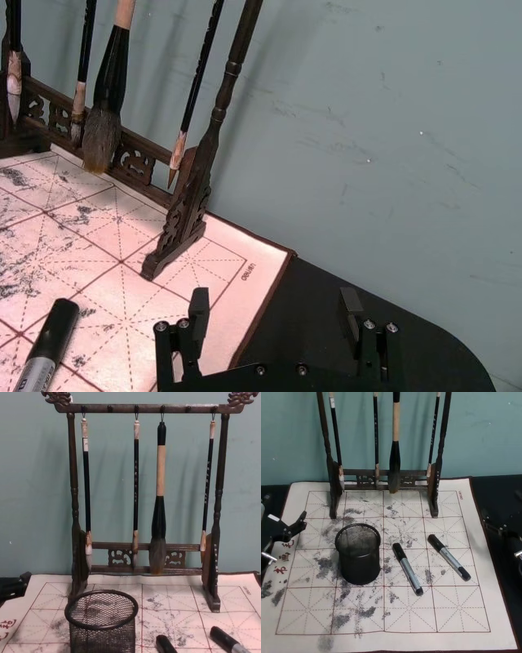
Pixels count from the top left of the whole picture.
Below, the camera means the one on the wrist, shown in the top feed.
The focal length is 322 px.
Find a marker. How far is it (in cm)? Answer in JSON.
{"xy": [45, 346], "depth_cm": 20.8}
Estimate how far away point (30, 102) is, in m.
0.380
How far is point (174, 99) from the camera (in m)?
0.420
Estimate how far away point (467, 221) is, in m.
0.367
